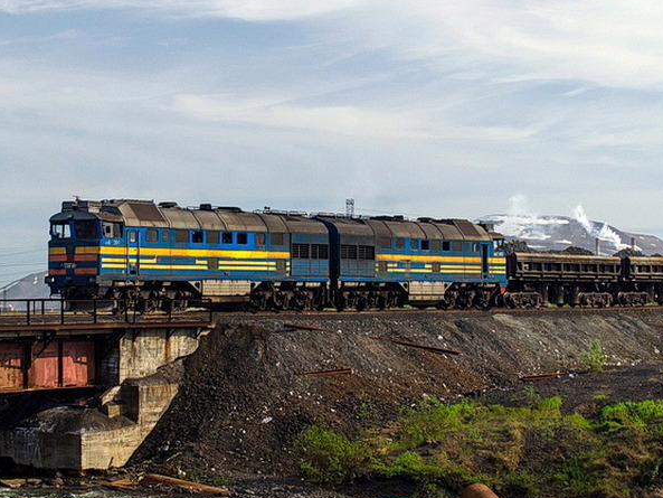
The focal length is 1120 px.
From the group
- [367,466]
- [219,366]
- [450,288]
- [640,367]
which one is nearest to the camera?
[367,466]

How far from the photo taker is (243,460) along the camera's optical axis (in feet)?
132

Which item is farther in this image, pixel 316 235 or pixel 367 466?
pixel 316 235

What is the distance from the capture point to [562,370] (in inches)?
2246

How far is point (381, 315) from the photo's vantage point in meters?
57.8

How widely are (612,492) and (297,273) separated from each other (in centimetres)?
2641

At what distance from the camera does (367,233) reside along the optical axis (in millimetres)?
63412

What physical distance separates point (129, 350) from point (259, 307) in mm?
13310

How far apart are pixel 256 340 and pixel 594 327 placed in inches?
1053

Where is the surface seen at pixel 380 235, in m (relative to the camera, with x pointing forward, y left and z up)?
(64.07, -2.70, 0.74)

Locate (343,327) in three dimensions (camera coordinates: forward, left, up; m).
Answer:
(52.92, -0.53, -3.67)

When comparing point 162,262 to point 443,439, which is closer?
point 443,439

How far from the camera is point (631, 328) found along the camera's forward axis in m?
69.9

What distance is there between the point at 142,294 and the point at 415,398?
44.2 ft

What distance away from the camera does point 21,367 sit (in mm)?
41203

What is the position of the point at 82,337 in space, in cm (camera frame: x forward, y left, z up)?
(4388, 992, -353)

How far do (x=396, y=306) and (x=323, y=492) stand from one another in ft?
99.4

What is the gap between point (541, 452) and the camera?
39643 millimetres

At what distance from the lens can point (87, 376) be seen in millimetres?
44203

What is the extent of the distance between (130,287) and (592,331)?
28763mm

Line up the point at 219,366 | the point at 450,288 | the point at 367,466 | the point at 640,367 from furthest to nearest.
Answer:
1. the point at 450,288
2. the point at 640,367
3. the point at 219,366
4. the point at 367,466

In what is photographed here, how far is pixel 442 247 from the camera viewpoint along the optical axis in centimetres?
6864

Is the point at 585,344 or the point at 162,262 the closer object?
the point at 162,262
